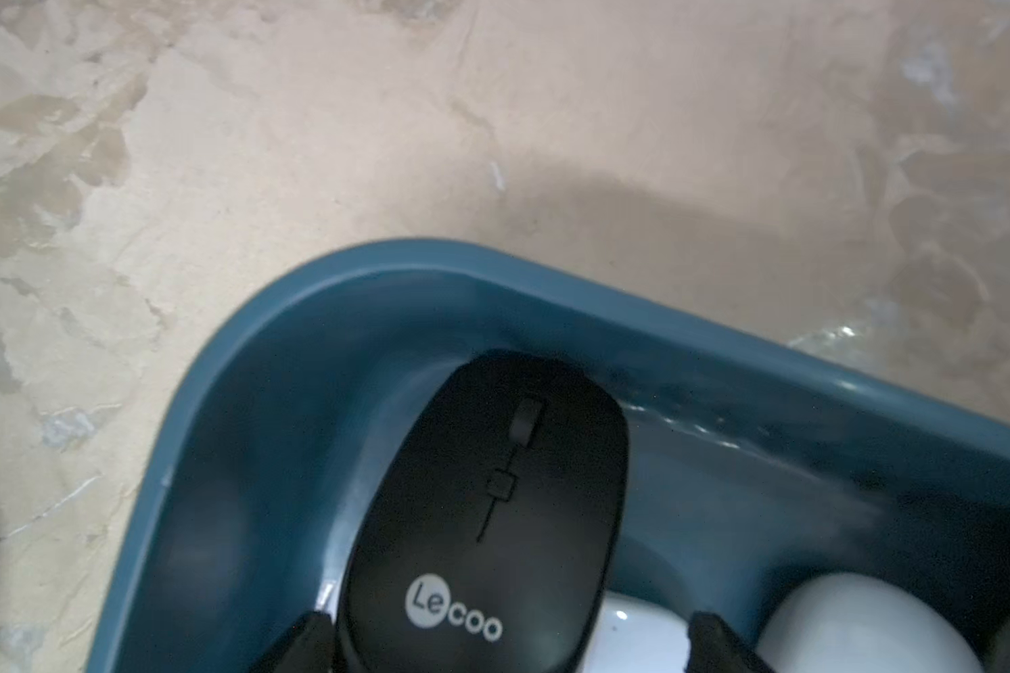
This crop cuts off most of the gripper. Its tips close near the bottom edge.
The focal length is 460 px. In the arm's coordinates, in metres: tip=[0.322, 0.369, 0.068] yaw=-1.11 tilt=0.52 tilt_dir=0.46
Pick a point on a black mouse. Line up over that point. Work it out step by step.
Black mouse: pixel (490, 529)
Where the gripper would land: (514, 643)
Error right in the image ~ -0.005 m
Error up in the image ~ 0.021 m
Image right, in the arm's axes = (cos(yaw), sin(yaw)) = (cos(-1.11), sin(-1.11)) = (0.445, -0.896)
Image up, in the arm's axes = (-sin(yaw), cos(yaw)) = (0.896, 0.445)
Move = error right * image right + error up * image up = -0.005 * (0.445, -0.896) + 0.021 * (0.896, 0.445) = (0.017, 0.014) m
New position = tip + move = (0.322, 0.369) + (0.017, 0.014) = (0.339, 0.383) m
Length of the move = sqrt(0.017**2 + 0.014**2) = 0.022 m
Lined up to begin with (within 0.02 m)? 0.022 >= 0.02, so no
